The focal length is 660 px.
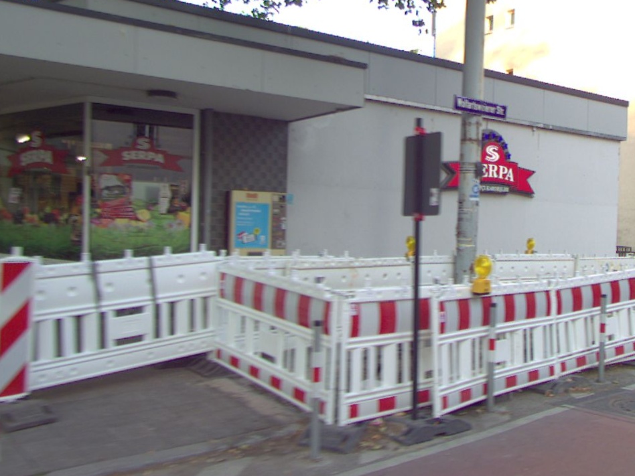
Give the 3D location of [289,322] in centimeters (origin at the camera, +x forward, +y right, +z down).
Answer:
(560, -23, 68)

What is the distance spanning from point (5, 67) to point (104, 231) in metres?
2.37

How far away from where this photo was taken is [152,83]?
27.0 ft

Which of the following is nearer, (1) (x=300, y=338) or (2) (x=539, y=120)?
(1) (x=300, y=338)

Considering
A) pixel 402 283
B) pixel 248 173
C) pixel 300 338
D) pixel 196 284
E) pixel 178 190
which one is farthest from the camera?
pixel 248 173

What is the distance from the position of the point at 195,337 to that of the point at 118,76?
3.26 m

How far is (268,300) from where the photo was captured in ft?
19.3

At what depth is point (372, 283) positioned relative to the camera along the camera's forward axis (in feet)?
27.0

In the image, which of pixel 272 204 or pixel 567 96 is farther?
pixel 567 96

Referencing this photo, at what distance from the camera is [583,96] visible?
1435 cm

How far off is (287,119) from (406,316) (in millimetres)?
5864

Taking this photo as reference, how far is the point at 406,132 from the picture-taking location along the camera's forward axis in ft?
38.8

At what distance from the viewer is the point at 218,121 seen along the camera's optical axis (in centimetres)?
993

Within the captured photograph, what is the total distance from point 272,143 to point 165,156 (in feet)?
5.61

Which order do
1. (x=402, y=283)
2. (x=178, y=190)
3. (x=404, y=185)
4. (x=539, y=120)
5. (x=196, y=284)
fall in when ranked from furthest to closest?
(x=539, y=120) > (x=404, y=185) > (x=178, y=190) > (x=402, y=283) > (x=196, y=284)

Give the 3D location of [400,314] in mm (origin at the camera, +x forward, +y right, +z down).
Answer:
(5269, 669, 586)

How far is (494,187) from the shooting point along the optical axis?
13001 millimetres

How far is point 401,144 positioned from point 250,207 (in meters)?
3.33

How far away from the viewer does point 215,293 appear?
22.3ft

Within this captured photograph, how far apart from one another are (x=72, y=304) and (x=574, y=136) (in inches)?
469

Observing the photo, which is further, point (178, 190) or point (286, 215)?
point (286, 215)

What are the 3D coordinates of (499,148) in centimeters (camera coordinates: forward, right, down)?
(1295, 361, -170)

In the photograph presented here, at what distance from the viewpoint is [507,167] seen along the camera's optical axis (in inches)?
514
